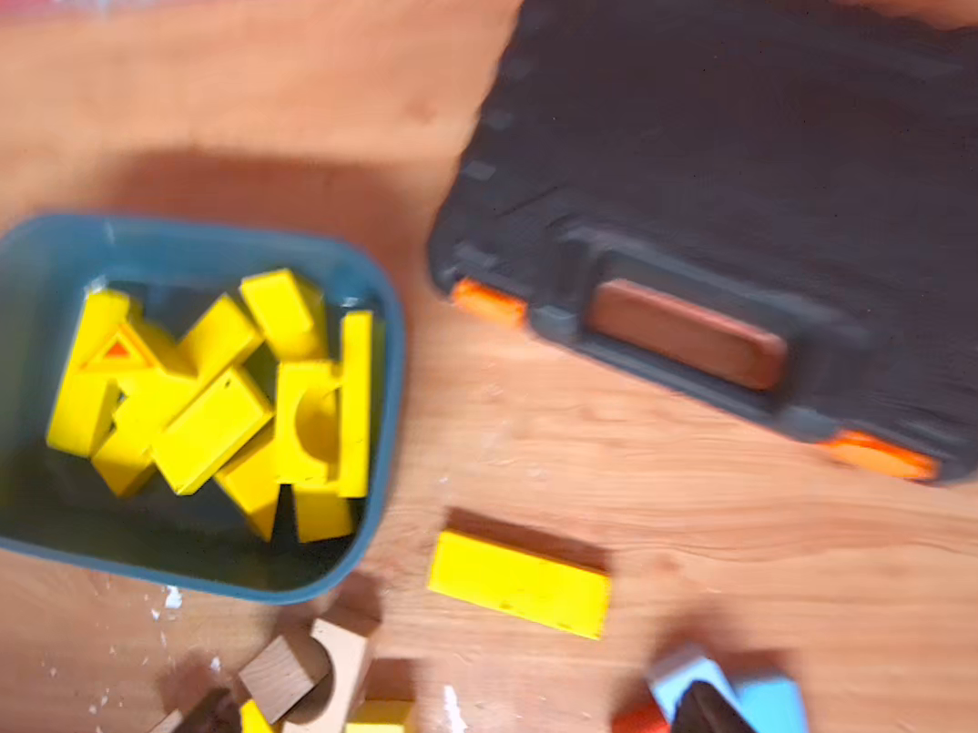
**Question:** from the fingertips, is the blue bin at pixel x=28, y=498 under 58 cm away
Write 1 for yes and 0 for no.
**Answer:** 1

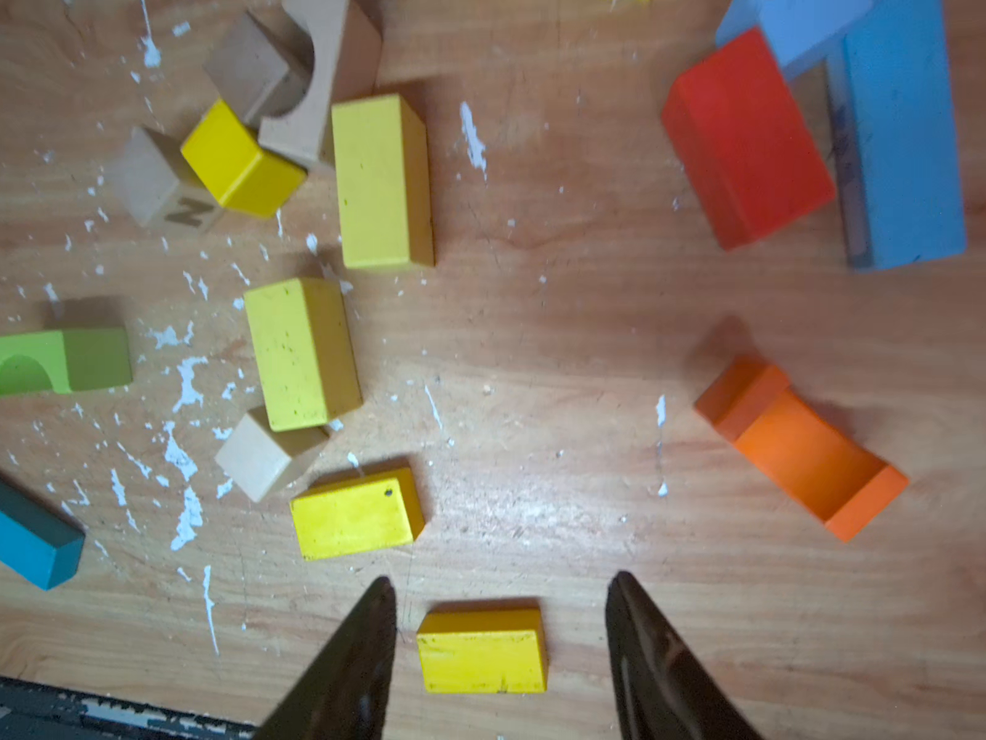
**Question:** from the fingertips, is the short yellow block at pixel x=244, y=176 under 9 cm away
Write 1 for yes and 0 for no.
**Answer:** 0

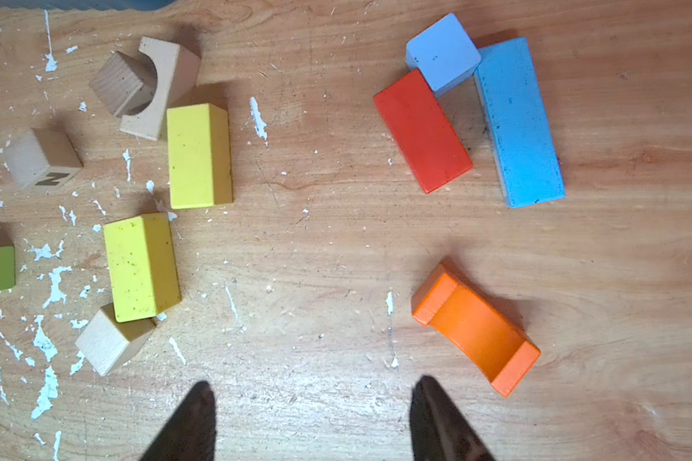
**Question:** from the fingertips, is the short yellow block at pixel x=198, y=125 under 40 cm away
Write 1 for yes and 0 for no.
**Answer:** 1

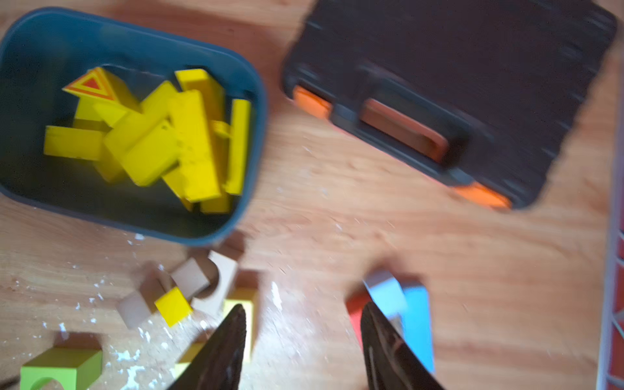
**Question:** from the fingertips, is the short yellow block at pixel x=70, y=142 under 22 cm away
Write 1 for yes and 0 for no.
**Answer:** 0

